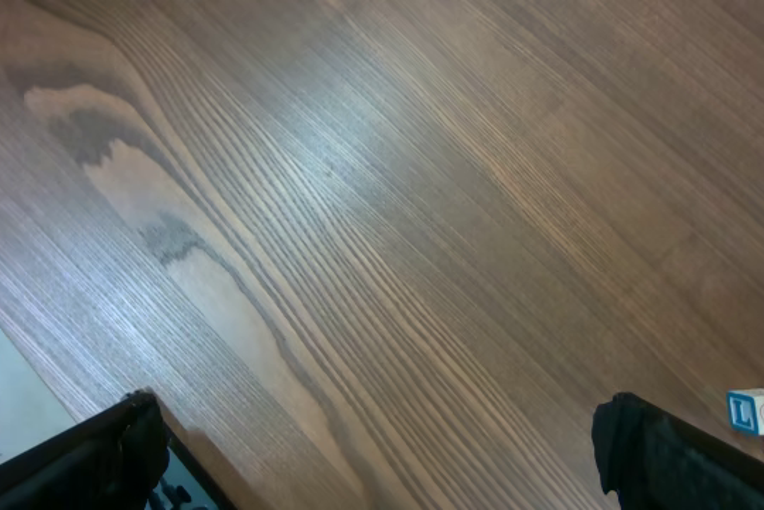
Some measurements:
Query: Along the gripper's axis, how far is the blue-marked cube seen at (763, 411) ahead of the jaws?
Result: 0.199 meters
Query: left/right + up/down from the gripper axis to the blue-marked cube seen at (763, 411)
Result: 0.298 meters right, then 0.196 meters down
